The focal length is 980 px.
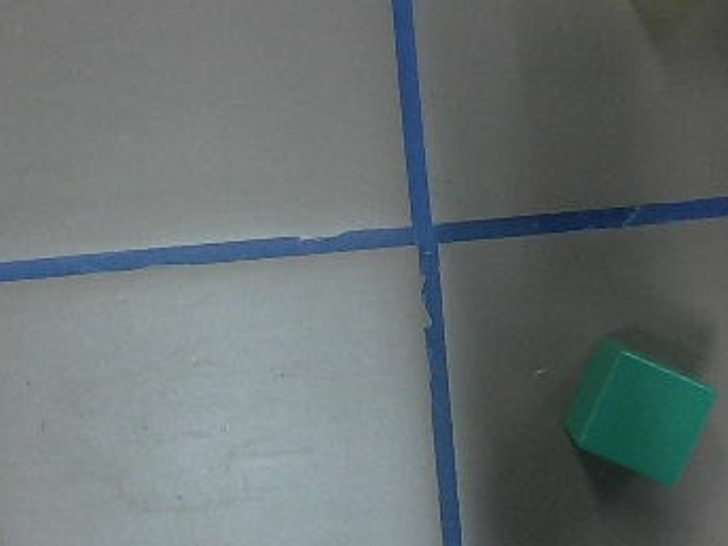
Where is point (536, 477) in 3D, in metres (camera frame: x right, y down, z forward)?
(0.088, 0.104, 0.496)

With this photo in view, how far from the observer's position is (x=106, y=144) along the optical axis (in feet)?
1.627

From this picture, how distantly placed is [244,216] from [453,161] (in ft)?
0.355

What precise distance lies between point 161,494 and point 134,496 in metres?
0.014

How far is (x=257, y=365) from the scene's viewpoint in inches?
19.67

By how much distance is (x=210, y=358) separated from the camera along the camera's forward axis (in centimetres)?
50.1

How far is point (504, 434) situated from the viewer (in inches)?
19.49

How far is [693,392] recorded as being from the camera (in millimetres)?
443

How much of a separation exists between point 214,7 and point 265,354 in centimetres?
17.4

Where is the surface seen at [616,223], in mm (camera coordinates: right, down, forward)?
(126, -25, 485)

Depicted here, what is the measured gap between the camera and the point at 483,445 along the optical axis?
0.496 m

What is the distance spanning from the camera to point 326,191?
492 millimetres

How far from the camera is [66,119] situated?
1.628 ft

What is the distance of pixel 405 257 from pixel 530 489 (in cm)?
13.5

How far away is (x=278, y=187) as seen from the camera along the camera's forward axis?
1.617 feet

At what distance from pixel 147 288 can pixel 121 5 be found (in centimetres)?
14.1

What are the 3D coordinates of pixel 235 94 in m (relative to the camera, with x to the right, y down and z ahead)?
(-0.063, -0.089, 0.491)

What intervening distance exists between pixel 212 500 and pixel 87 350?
0.100 meters
